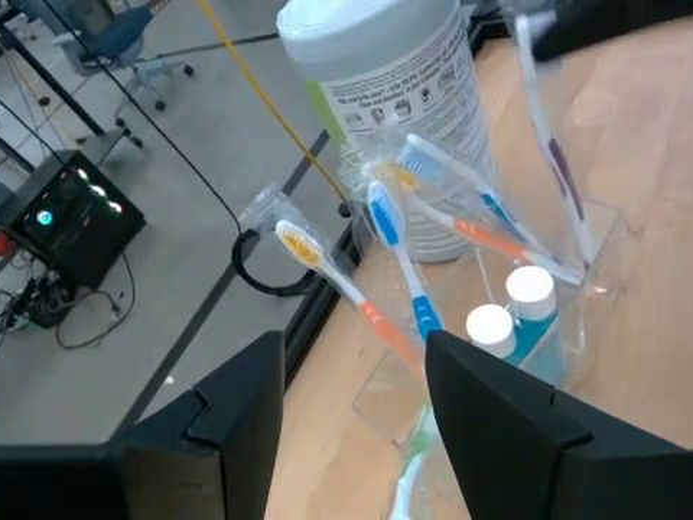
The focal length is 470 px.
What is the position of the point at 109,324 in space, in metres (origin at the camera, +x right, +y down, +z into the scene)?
(-1.027, 0.278, 1.937)

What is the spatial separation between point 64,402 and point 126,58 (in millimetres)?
2326

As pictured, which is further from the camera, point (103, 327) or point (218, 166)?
point (218, 166)

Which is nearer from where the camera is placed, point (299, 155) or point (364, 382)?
point (364, 382)

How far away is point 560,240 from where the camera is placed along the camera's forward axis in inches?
14.34

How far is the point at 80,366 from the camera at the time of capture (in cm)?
184.3

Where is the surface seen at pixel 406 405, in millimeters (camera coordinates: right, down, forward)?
(41, 102, 331)

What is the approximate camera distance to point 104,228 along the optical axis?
2170mm

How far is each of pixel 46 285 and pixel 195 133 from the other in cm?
117.9

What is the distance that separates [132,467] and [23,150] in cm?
332.2

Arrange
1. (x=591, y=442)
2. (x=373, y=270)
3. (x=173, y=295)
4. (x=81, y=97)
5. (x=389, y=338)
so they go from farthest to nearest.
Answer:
(x=81, y=97), (x=173, y=295), (x=373, y=270), (x=389, y=338), (x=591, y=442)

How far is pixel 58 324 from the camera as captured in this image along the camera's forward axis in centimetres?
209.4

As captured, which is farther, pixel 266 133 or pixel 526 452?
pixel 266 133

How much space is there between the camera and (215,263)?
6.182 feet

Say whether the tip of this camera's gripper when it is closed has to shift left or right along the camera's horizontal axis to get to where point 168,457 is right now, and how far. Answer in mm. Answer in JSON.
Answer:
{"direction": "left", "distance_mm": 18}

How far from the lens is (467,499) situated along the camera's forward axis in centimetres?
8.8

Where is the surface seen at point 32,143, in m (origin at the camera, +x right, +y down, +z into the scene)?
(-1.918, -0.712, 2.698)

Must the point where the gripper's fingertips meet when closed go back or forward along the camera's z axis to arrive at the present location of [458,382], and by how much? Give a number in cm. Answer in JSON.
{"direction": "back", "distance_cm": 2.0}

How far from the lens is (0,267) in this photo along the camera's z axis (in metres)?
2.147

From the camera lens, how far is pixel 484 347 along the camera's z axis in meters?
0.236

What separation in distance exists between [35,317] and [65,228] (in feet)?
1.603

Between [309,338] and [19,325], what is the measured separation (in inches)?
97.14

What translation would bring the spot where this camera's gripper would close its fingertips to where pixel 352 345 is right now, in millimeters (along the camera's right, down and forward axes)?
(3, 49, 269)

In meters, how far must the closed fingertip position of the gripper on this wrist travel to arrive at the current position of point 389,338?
0.158

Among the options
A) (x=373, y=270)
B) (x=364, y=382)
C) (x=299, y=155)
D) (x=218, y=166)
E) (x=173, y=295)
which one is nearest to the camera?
(x=364, y=382)

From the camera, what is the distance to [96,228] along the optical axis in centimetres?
213.9

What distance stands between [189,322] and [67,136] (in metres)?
1.992
